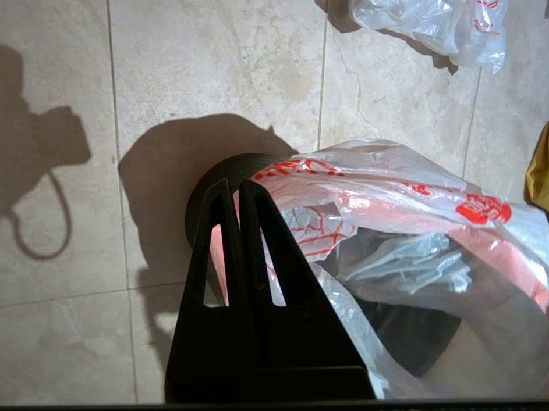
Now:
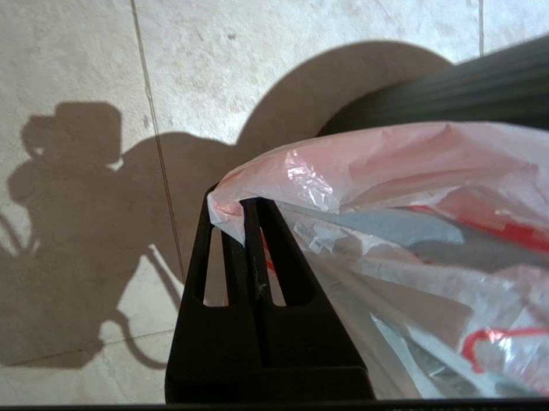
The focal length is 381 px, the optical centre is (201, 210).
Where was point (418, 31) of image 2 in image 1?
[284, 124]
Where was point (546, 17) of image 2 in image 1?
[354, 126]
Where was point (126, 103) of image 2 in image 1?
[102, 147]
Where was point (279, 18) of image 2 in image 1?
[202, 107]
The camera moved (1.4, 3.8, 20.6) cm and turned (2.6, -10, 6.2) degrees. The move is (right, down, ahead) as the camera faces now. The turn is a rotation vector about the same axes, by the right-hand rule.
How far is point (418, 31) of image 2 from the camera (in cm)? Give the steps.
In image 1: (284, 124)
Lens distortion: small
With the camera's turn undone = (284, 124) rotated by (-2.6, 10, -6.2) degrees = (346, 125)
Disparity in y = 125 - 31 = 94 px
Pixels from centre = 125 - 210 = -85 px
Depth = (focal length * move down - pixels from centre * move ahead) / disparity = (381 * 3.8 - (-85) * 20.6) / 94 = (1447.8 - (-1751)) / 94 = 3198.8 / 94 = 34.0 cm
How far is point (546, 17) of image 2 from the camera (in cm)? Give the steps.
In image 1: (354, 126)
Lens distortion: small
With the camera's turn undone = (354, 126) rotated by (-2.6, 10, -6.2) degrees = (425, 116)
Disparity in x = 425 - 546 = -121 px
Pixels from centre = 425 - 201 = 224 px
Depth = (focal length * move right - pixels from centre * move ahead) / disparity = (381 * 1.4 - 224 * 20.6) / (-121) = (533.4 - 4614.4) / (-121) = -4081 / (-121) = 33.7 cm
